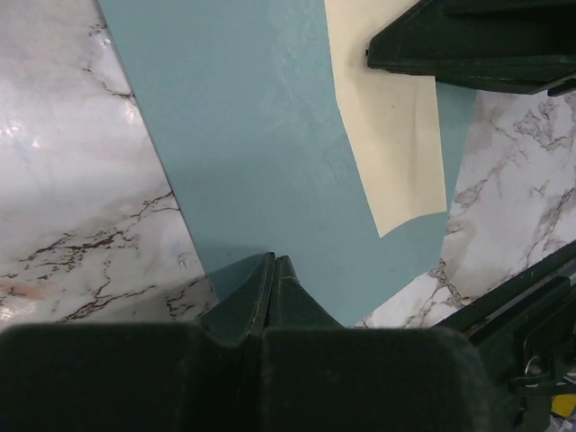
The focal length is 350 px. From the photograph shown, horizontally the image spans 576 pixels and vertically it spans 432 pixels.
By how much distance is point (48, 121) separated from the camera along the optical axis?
0.108m

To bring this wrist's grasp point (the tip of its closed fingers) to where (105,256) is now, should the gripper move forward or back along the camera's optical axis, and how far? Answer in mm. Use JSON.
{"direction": "back", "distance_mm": 29}

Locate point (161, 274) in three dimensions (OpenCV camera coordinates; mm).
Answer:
(-48, 20, 130)

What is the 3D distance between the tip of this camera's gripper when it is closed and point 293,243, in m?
0.016

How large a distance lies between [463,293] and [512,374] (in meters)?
0.108

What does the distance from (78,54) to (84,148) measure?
0.097 ft

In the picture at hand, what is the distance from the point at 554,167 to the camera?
29.6 centimetres

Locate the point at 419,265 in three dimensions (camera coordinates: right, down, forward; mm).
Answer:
(77, 27, 210)

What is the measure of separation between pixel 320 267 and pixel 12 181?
0.123m

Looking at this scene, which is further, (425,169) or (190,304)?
(425,169)

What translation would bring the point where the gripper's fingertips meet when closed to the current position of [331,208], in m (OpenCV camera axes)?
(0.026, -0.024, 0.021)

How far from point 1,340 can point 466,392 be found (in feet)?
0.140

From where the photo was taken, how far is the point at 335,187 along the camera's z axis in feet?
0.558

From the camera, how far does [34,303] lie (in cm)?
11.0

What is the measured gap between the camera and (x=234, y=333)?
0.071 metres

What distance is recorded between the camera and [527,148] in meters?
0.269

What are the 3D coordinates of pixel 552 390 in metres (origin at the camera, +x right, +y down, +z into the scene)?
(0.224, 0.145, 0.299)

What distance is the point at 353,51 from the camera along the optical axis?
0.168 m

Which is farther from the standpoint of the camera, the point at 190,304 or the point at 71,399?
the point at 190,304

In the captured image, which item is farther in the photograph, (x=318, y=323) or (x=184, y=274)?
(x=184, y=274)

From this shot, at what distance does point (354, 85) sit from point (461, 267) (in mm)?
142

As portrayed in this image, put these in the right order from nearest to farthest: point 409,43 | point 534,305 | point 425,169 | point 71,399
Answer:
point 71,399
point 409,43
point 425,169
point 534,305

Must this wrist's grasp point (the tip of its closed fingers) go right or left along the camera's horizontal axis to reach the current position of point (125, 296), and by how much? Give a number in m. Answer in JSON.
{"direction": "left", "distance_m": 0.052}

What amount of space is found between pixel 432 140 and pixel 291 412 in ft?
0.674

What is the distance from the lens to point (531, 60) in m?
0.137

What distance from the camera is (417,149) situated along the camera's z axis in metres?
0.199

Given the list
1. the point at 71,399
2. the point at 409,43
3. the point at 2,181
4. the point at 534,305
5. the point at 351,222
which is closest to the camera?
the point at 71,399
